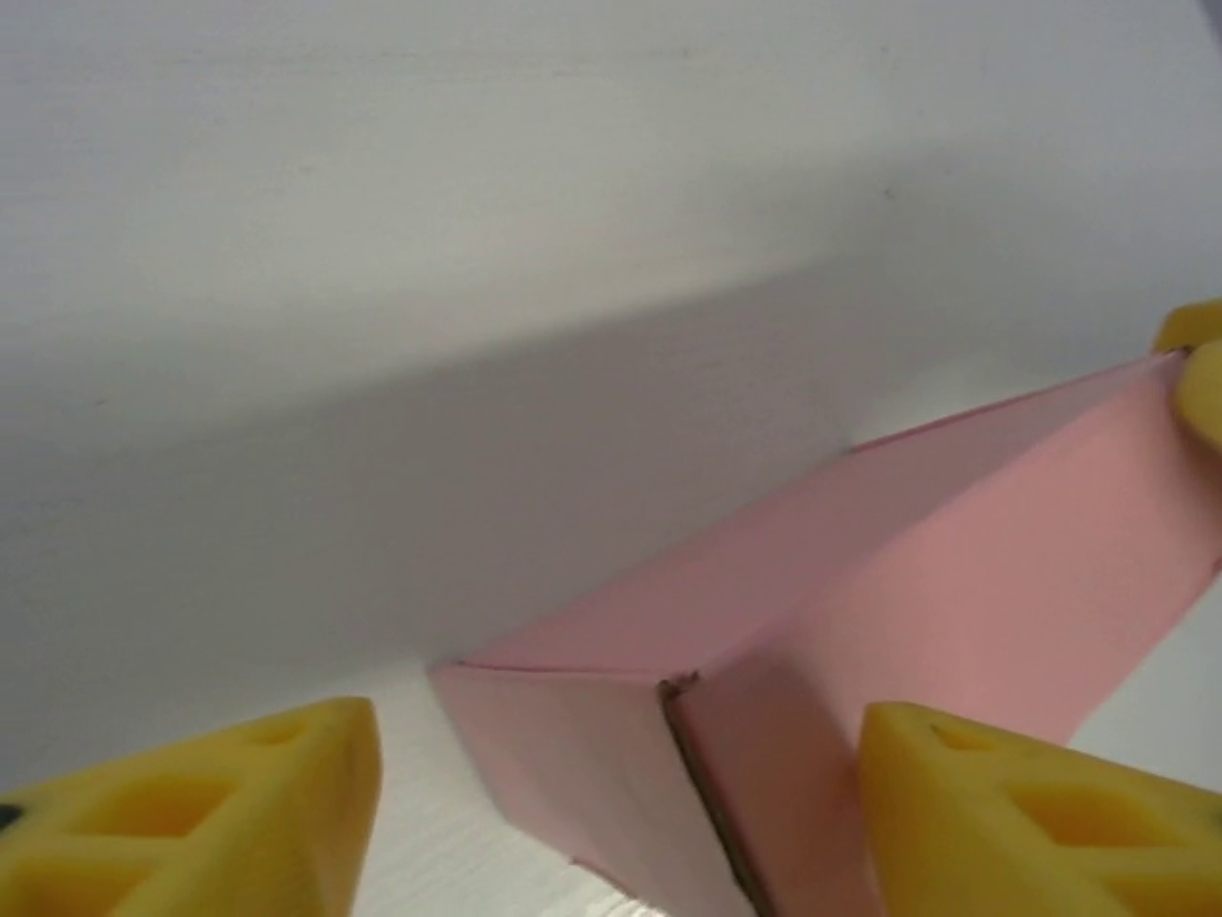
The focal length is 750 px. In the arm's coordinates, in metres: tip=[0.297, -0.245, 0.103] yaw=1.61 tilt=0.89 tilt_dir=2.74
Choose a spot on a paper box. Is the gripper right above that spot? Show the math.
Paper box: pixel (986, 564)
Spot straight below the gripper: (618, 736)
Offset right in the image ≈ 0.062 m
Offset up in the image ≈ 0.025 m
Image right, in the arm's axes = (cos(yaw), sin(yaw)) = (cos(1.61), sin(1.61)) = (-0.039, 0.999)
Image up, in the arm's axes = (-sin(yaw), cos(yaw)) = (-0.999, -0.039)
Move = offset right · image right + offset up · image up = 0.062 · (-0.039, 0.999) + 0.025 · (-0.999, -0.039) = (-0.027, 0.061) m
Target = tip + move = (0.297, -0.245) + (-0.027, 0.061) = (0.270, -0.184) m
Distance to move = √((-0.027)² + 0.061²) = 0.067 m
Lined up (within 0.02 m)? 0.067 ≥ 0.02, so no
